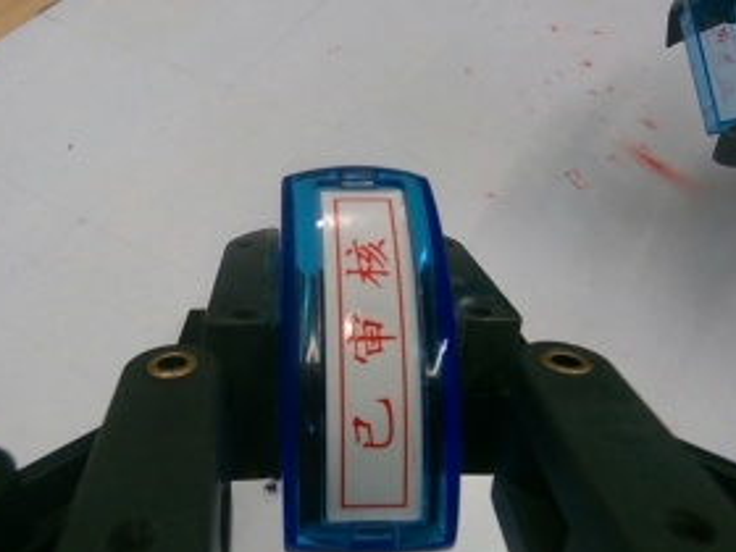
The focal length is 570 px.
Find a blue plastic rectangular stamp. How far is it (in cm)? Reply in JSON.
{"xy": [369, 337], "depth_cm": 8.3}
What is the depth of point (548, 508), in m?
0.072
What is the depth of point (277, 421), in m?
0.086
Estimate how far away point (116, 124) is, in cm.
30.8
